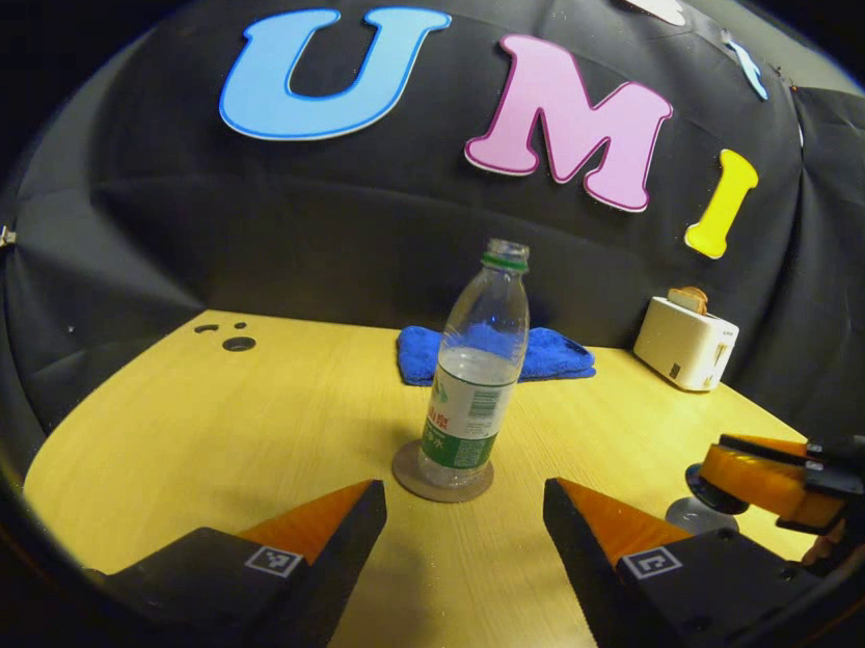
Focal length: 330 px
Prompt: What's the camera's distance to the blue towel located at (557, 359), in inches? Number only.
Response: 21.0

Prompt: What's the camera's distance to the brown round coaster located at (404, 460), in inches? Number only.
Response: 11.7

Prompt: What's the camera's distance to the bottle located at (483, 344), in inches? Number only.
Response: 8.6

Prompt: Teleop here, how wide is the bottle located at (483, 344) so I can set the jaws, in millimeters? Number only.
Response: 58

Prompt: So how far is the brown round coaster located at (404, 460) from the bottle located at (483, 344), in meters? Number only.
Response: 0.169

